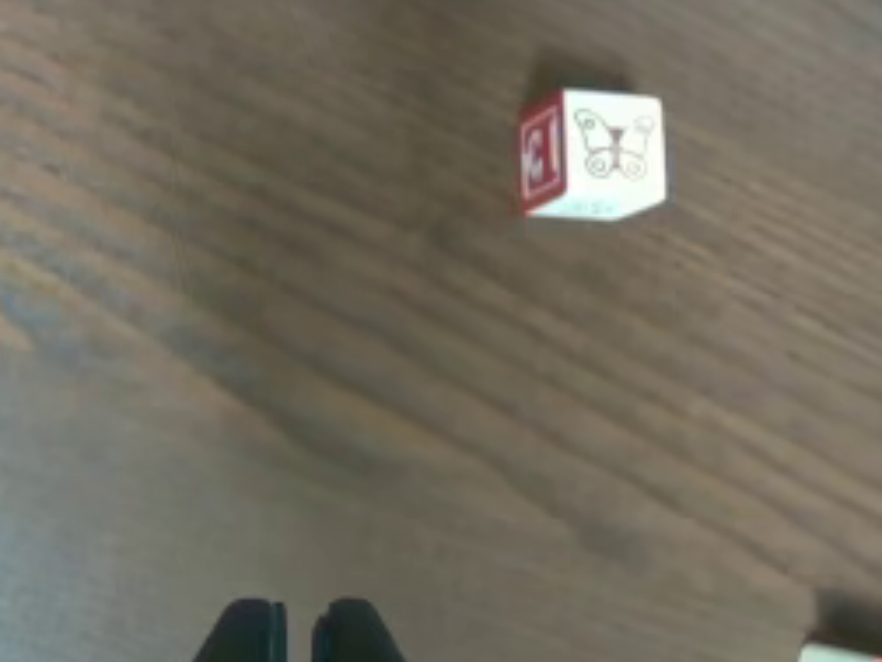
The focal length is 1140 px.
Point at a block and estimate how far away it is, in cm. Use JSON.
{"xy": [589, 131], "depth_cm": 31.0}
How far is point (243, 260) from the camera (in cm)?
31.1
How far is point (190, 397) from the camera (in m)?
0.301
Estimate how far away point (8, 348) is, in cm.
29.1
